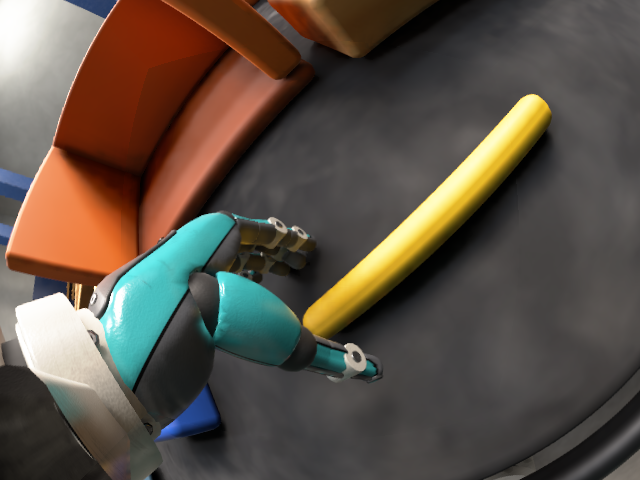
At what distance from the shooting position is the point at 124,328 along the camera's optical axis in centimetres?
3.5

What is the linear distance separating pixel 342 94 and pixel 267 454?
255 millimetres

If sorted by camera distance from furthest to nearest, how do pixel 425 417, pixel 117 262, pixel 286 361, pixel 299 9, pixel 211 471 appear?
1. pixel 117 262
2. pixel 211 471
3. pixel 299 9
4. pixel 425 417
5. pixel 286 361

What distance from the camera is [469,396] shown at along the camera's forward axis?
8.0 cm

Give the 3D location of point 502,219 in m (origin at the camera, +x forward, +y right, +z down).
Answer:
(0.089, 0.078, -0.009)

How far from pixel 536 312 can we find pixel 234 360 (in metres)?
0.182

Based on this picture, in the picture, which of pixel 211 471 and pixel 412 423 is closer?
pixel 412 423

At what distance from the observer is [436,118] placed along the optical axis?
4.46 inches

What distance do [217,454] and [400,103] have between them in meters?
0.306

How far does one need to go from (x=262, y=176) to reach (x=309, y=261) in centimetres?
8.0

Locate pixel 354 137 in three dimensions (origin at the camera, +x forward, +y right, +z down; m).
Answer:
(0.141, 0.020, -0.061)

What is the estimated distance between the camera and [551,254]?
0.240ft

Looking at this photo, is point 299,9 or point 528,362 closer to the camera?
point 528,362

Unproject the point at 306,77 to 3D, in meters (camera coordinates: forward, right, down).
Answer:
(0.165, -0.010, -0.123)

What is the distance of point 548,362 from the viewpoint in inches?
2.53

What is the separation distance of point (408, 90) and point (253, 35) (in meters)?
0.105

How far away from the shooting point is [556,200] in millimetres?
74

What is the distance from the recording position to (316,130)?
0.524ft

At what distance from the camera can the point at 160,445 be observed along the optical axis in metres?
0.227

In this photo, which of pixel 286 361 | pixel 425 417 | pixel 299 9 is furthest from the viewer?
pixel 299 9

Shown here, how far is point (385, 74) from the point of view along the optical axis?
13.7 cm

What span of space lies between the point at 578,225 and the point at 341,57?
0.627 ft
